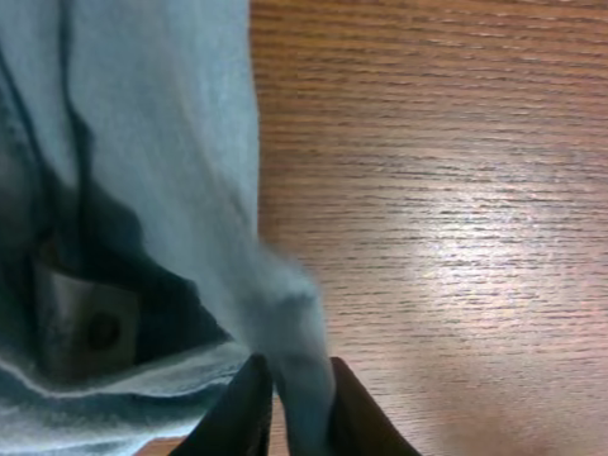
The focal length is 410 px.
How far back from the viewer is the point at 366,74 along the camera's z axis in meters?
0.093

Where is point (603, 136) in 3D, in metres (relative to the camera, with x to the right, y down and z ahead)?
(0.080, -0.025, 0.111)

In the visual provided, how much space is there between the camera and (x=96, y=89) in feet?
0.269

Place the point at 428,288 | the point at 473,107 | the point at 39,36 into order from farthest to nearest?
the point at 428,288 → the point at 473,107 → the point at 39,36

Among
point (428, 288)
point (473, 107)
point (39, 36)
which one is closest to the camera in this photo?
point (39, 36)

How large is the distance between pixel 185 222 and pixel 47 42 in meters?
0.045

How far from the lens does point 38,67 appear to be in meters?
0.078

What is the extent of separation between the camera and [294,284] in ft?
0.369

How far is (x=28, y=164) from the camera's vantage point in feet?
0.283

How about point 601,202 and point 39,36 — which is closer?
point 39,36

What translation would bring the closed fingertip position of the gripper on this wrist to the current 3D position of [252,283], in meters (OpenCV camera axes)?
(-0.011, -0.020, 0.012)

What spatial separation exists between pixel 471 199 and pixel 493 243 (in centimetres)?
1.7

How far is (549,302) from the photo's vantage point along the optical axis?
0.438ft

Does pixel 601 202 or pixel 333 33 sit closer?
pixel 333 33

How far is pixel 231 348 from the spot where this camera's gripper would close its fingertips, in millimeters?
22

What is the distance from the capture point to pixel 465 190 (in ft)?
0.362

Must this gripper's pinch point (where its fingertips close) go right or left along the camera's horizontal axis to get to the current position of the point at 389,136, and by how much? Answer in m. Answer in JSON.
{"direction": "right", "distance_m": 0.023}

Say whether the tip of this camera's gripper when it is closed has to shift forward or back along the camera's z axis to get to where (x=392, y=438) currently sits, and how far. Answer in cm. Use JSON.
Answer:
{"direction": "back", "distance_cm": 3.6}

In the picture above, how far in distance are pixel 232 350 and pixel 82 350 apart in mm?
37

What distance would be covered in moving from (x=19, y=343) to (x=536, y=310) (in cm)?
15.0

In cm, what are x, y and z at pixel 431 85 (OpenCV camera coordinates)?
(3.0, -3.3, 9.7)

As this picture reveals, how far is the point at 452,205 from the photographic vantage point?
112 millimetres

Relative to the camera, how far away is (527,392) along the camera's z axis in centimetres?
15.1

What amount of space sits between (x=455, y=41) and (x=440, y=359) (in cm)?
9.6

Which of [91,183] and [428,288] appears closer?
[91,183]

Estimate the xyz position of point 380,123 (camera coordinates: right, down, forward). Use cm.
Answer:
(1.8, -2.5, 9.9)

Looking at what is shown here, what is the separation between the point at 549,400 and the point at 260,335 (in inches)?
4.73
